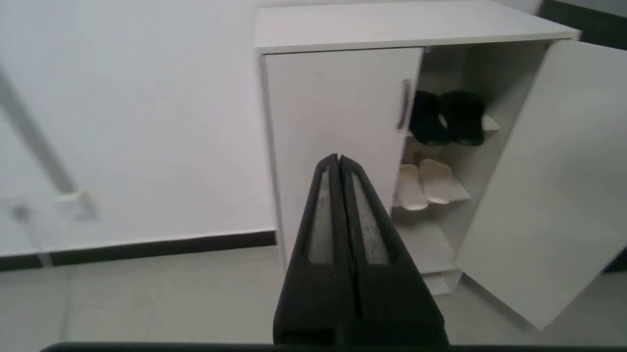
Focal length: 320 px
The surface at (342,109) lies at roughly 502 mm from the camera.
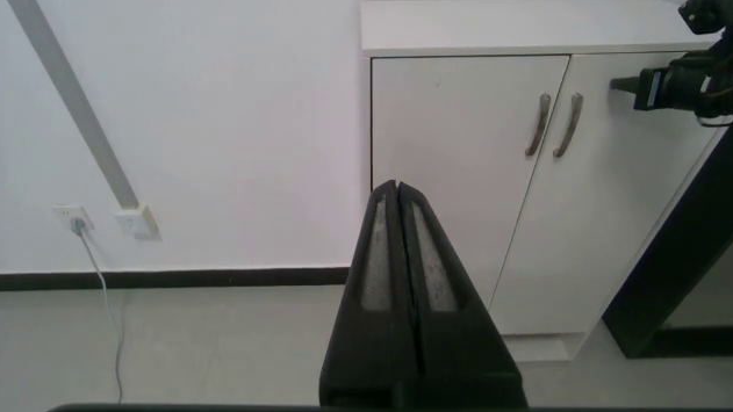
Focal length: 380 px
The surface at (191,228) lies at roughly 960 mm from the camera.
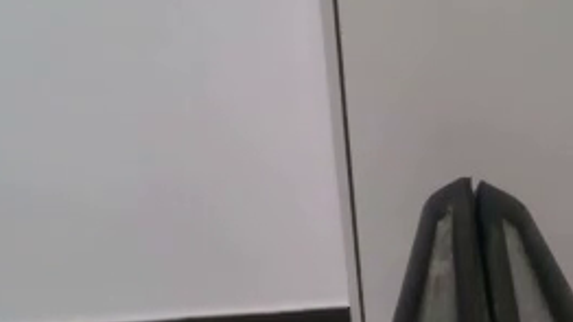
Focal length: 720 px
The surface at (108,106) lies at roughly 866 mm from the camera.
